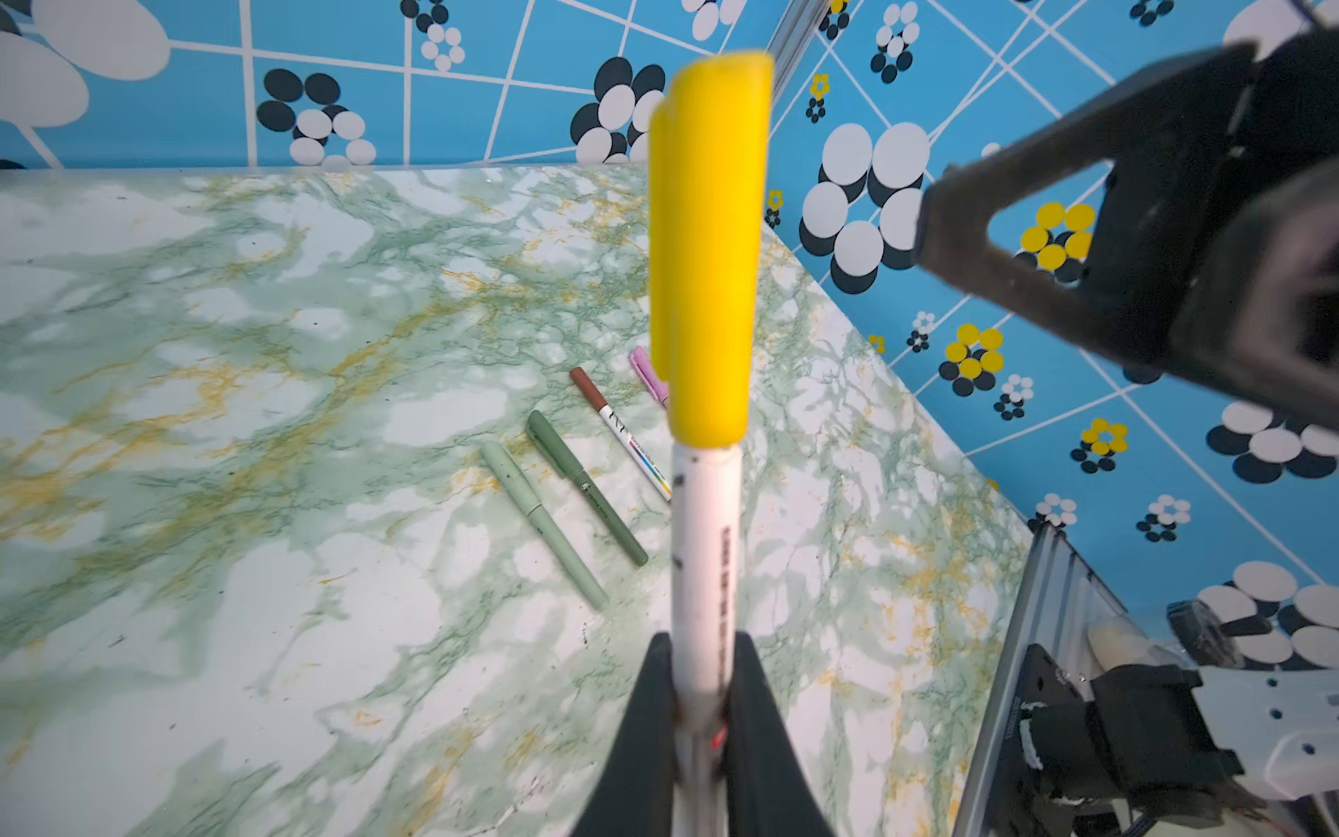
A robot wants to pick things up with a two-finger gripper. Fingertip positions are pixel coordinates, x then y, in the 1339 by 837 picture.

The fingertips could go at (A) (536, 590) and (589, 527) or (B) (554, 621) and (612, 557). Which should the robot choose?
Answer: A

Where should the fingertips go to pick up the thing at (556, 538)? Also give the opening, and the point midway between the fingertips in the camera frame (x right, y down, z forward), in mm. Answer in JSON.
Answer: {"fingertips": [[521, 541], [559, 511]], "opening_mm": 33, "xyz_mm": [-111, 90, 329]}

